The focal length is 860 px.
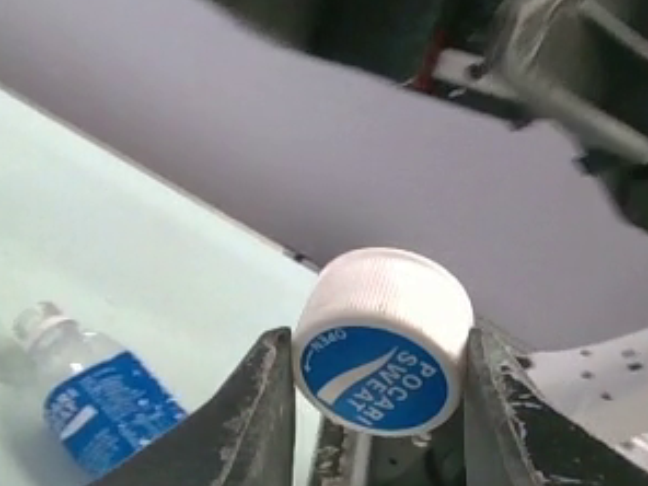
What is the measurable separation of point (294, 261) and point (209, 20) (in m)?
0.221

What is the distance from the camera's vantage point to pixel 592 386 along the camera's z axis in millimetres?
494

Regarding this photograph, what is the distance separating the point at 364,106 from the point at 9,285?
341mm

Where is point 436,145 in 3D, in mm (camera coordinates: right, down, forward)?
(104, -89, 776)

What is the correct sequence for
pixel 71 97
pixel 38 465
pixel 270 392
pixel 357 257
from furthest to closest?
pixel 71 97 → pixel 38 465 → pixel 357 257 → pixel 270 392

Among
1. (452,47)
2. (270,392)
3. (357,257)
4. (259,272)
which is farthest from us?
(259,272)

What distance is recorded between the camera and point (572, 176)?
2.545 ft

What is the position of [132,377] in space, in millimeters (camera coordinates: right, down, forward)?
(-108, 77, 497)

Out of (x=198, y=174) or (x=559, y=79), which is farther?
(x=198, y=174)

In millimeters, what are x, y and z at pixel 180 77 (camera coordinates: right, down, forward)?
(-125, -147, 772)

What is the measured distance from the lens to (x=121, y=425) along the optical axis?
0.468 m

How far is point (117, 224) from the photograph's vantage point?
2.219 ft

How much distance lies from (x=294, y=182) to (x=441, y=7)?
554mm

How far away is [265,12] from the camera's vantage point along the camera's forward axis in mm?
252

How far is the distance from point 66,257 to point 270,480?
56.4cm

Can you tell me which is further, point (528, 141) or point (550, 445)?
point (528, 141)

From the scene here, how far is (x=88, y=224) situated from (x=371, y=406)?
1.803ft

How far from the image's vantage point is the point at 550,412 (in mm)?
107

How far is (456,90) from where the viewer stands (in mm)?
266

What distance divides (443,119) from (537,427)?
2.222 ft

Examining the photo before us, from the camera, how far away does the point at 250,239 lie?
75.6 cm

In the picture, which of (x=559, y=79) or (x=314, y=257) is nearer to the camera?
(x=559, y=79)

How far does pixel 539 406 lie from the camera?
0.109m
